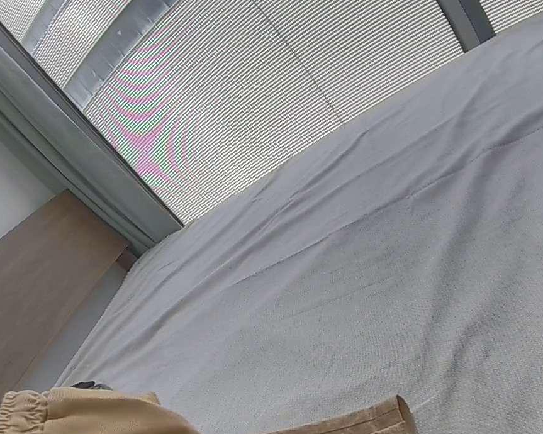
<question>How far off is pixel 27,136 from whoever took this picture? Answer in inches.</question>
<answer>46.5 inches</answer>
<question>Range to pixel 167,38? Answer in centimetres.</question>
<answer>115.4 centimetres</answer>
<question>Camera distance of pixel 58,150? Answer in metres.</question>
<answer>1.210 metres</answer>
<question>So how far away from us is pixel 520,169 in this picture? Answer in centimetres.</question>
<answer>35.2 centimetres</answer>
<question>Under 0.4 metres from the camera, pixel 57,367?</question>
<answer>no</answer>
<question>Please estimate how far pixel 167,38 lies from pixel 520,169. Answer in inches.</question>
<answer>48.0 inches</answer>
